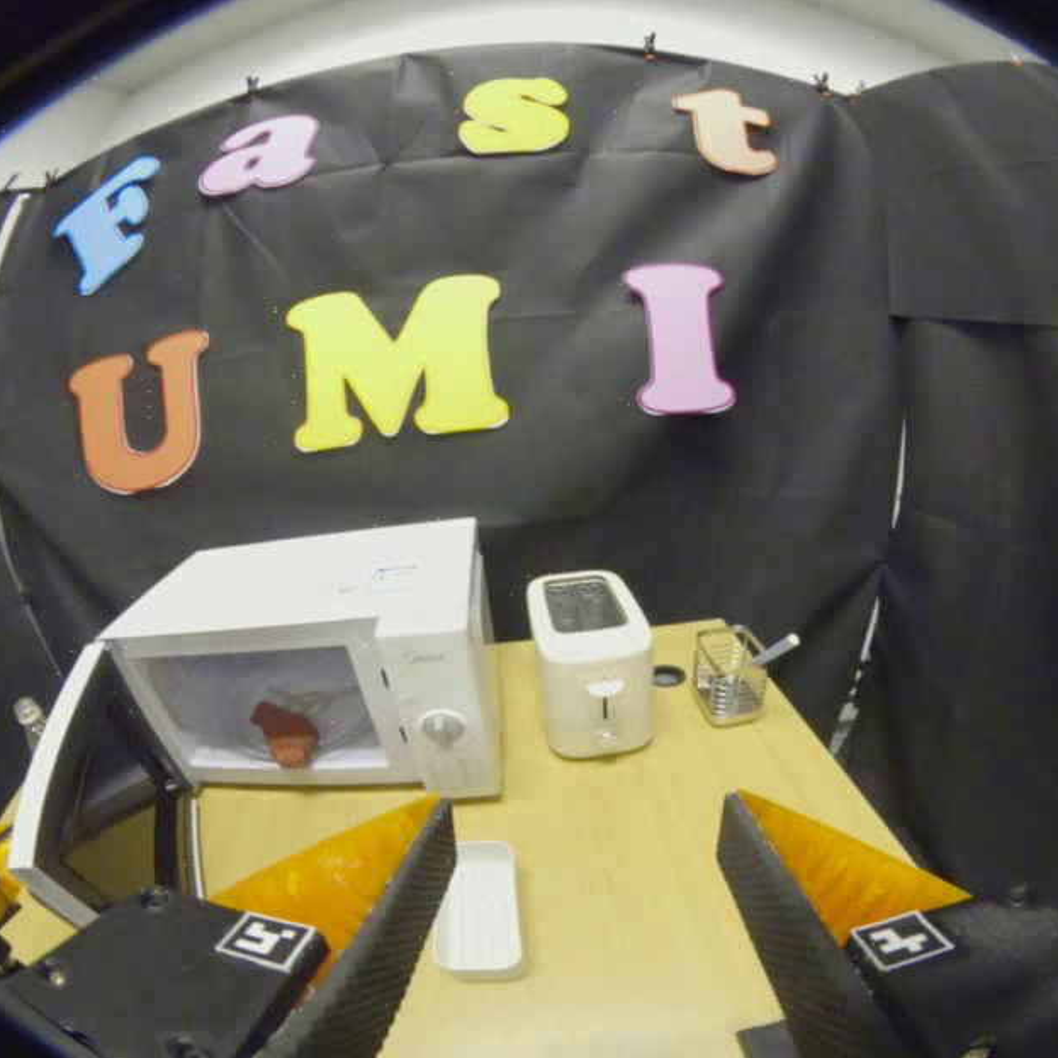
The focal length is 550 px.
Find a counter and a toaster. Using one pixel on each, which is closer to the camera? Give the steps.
Counter: at (630, 990), depth ≈ 32.6 cm
Toaster: at (590, 663), depth ≈ 56.2 cm
Compare the depths: 32.6 < 56.2
Closer: counter
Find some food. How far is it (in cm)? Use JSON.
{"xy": [286, 731], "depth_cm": 56.7}
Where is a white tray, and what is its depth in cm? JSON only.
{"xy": [479, 909], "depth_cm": 40.1}
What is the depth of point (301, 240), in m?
0.640
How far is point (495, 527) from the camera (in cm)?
89.9
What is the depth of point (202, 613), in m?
0.465
